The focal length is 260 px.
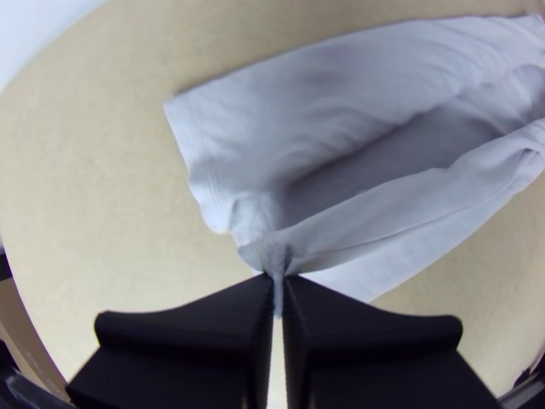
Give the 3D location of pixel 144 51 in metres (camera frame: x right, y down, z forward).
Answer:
(-0.117, -0.139, 0.188)

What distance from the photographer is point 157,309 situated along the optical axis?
19.3cm

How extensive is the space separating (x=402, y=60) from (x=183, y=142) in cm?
20.5

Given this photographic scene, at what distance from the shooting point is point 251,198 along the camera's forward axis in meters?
0.191

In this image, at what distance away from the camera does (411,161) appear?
193 mm

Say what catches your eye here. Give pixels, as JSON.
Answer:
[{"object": "t-shirt", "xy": [384, 212]}]

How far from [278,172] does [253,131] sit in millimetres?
36

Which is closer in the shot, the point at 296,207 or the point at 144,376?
the point at 144,376

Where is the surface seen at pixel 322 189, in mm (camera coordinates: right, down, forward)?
(37, -11, 192)

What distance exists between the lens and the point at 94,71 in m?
0.186

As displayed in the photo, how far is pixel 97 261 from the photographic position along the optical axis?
191 mm

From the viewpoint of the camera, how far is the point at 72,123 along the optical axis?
18.6 cm

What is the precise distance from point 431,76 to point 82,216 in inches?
13.55

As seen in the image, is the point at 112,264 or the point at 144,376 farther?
the point at 112,264

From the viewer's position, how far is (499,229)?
20.3cm

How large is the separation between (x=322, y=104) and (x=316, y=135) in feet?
0.087

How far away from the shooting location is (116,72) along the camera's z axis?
0.613 ft
